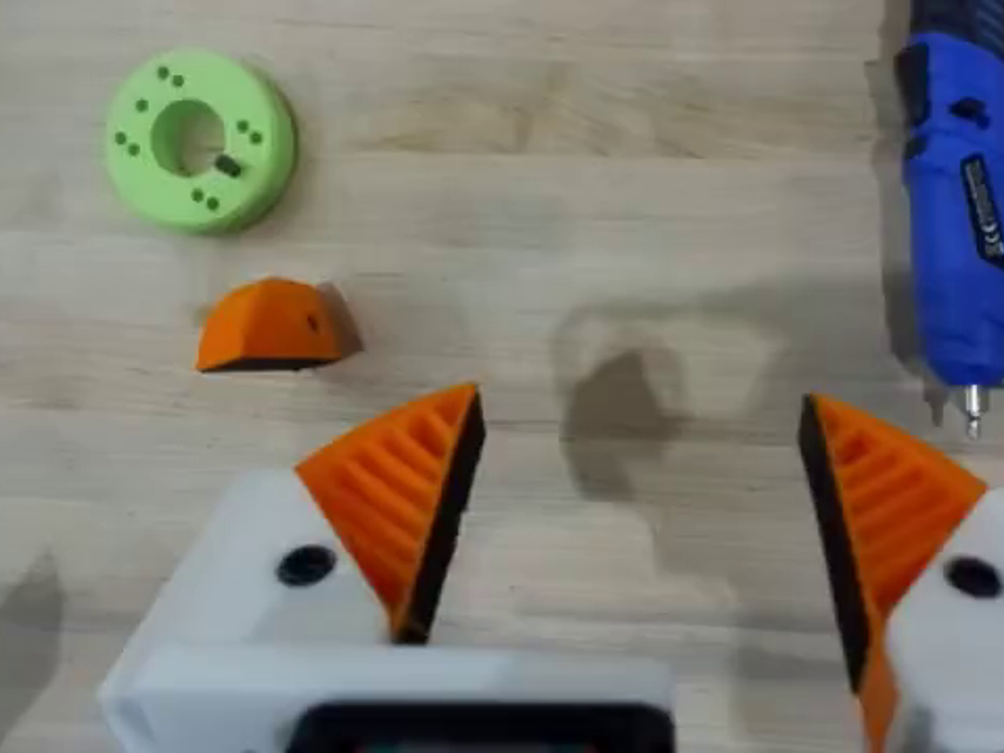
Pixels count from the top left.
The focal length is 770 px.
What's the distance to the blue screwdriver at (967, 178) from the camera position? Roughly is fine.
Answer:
about 32 centimeters
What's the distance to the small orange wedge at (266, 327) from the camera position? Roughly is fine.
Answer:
about 32 centimeters
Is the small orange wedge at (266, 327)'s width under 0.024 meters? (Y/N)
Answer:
N
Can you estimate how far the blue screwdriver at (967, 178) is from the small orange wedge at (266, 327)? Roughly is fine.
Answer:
about 30 centimeters
